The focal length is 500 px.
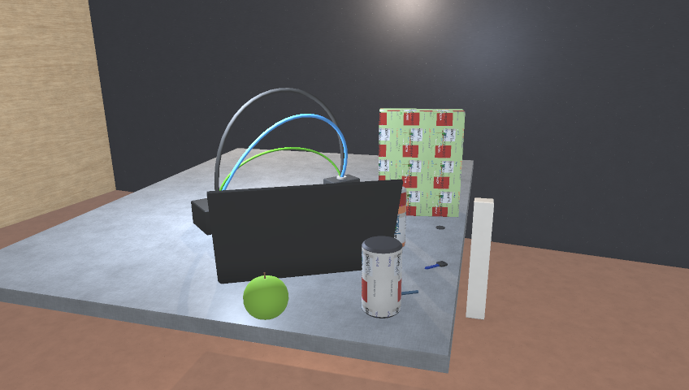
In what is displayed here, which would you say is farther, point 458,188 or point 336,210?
point 458,188

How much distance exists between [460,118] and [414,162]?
155 mm

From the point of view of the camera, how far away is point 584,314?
242.1 cm

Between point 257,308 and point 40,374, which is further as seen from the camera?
point 40,374

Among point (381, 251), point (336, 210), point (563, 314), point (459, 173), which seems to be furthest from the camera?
point (563, 314)

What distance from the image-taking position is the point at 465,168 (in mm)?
1776

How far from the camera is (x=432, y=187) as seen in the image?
49.96 inches

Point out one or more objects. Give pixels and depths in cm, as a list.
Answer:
- laptop [299,227]: 89.1 cm
- box [423,157]: 124.9 cm
- can [381,276]: 79.1 cm

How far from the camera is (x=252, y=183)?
5.287 feet

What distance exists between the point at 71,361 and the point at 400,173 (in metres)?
1.70

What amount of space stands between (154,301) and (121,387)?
130.5 centimetres

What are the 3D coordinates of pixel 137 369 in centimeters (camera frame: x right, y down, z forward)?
(-84.5, 71.2, 203.5)

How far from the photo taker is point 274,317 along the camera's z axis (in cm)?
80.1

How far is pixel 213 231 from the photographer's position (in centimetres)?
85.9

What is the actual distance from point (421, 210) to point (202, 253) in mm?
555

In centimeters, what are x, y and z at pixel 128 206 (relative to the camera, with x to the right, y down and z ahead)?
(-60.1, 3.3, 138.8)

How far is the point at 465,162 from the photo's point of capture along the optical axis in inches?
73.69

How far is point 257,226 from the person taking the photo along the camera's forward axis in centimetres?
87.0
